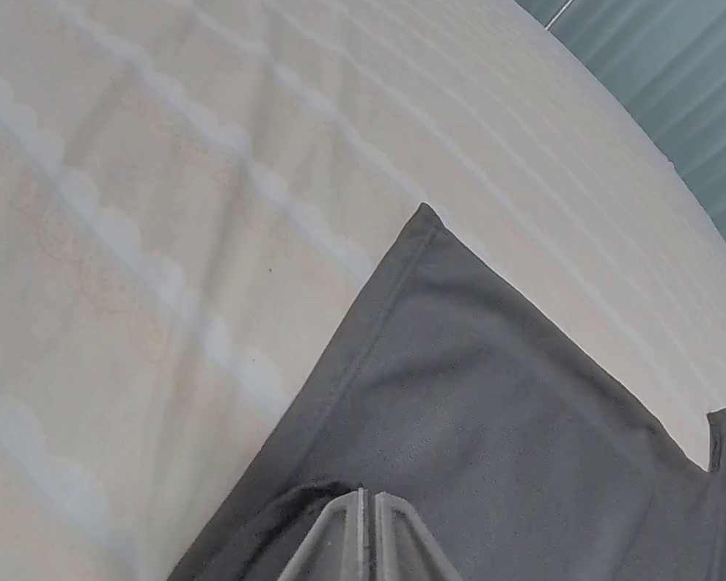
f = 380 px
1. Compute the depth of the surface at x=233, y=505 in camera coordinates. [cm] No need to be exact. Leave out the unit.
11
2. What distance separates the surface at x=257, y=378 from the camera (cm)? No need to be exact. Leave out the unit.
14
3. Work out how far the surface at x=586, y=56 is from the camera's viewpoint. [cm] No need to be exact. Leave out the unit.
113
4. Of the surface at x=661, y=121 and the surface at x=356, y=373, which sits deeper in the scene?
surface at x=661, y=121
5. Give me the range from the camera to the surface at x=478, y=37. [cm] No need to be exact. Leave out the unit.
49
